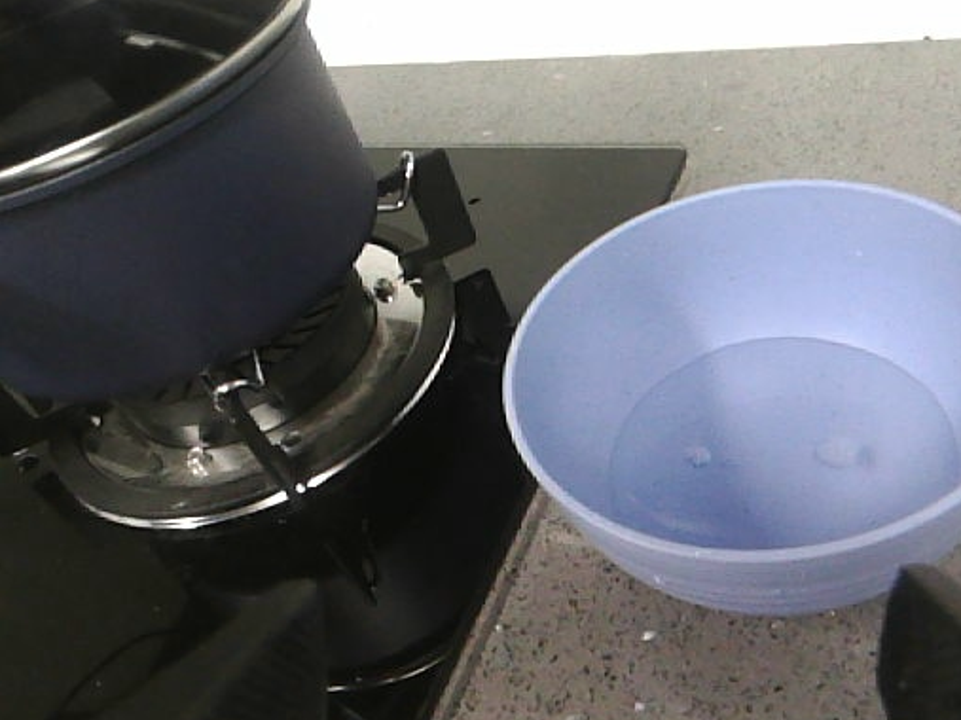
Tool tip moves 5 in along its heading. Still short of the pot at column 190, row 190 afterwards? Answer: yes
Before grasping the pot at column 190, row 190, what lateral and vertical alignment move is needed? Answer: 4.8 in left and 1.1 in up, then it's aligned.
